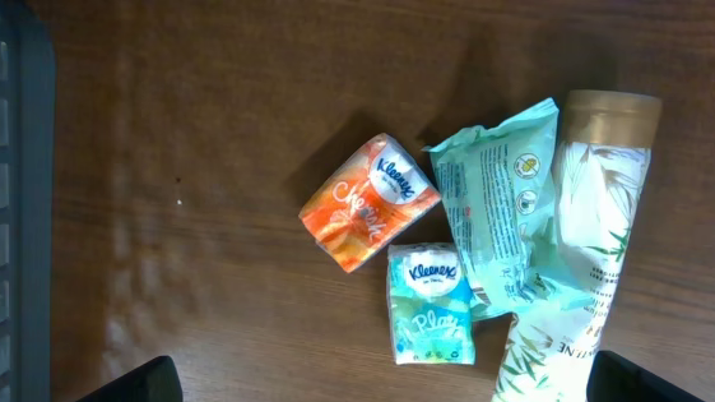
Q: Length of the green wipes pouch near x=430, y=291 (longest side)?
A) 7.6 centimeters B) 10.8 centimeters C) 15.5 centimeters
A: A)
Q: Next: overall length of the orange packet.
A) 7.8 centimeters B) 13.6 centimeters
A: A)
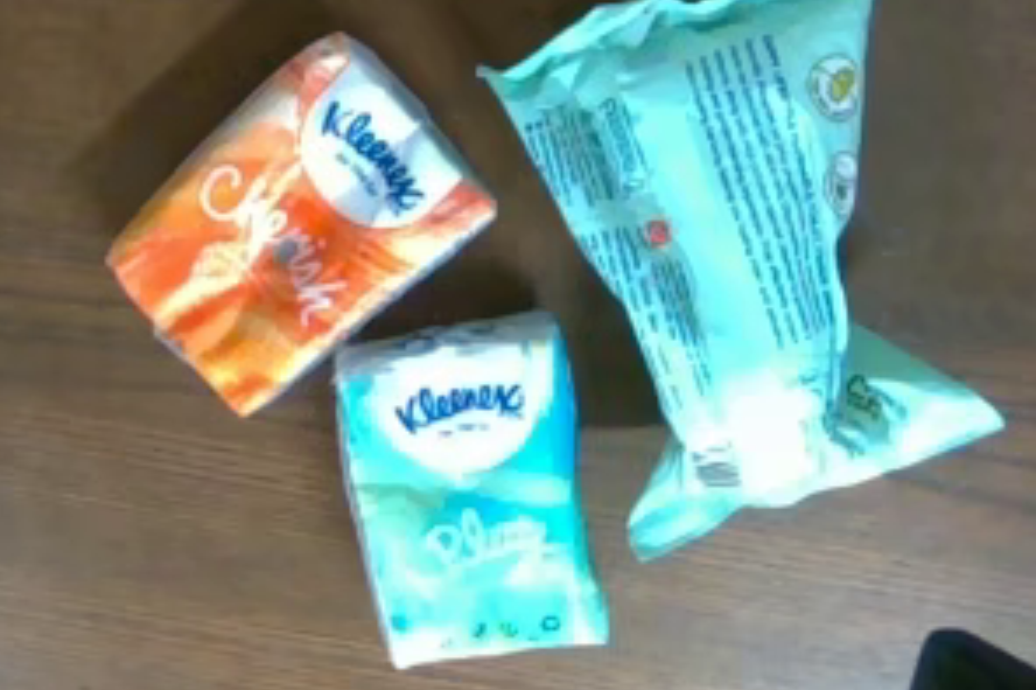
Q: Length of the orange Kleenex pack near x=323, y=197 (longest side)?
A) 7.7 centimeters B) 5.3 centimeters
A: A)
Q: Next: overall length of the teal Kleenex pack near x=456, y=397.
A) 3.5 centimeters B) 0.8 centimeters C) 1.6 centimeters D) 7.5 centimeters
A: D)
